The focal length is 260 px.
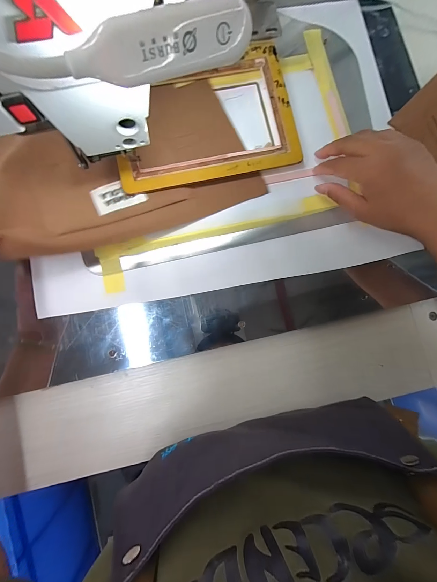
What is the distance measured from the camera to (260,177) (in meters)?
0.342

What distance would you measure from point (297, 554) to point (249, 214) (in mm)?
319

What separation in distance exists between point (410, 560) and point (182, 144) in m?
0.429

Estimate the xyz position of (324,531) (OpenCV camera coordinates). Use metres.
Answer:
(0.069, 0.158, 0.169)

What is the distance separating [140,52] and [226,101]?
25.8 centimetres

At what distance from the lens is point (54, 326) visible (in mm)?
394

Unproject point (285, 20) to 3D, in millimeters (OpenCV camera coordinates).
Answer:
(97, -391, 374)

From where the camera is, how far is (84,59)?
0.131m

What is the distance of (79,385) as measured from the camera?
30.7 cm

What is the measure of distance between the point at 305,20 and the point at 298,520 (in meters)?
0.590

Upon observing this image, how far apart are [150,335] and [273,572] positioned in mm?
227

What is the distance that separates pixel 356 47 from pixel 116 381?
56.3 cm

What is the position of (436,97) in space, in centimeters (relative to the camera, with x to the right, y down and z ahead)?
(28.6, -25.5, 34.0)

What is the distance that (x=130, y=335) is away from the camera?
0.313 metres

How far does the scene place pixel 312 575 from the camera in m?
0.148

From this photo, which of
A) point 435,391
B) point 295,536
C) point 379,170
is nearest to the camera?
point 295,536

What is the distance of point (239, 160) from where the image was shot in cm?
32.6

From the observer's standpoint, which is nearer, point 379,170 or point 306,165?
point 379,170

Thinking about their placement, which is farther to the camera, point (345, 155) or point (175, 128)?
point (175, 128)

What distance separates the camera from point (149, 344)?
313 mm

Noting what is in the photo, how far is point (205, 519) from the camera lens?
18.6cm

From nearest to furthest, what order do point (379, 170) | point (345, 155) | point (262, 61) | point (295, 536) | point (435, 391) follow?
1. point (295, 536)
2. point (379, 170)
3. point (345, 155)
4. point (262, 61)
5. point (435, 391)

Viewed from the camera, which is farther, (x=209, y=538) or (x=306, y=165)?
(x=306, y=165)
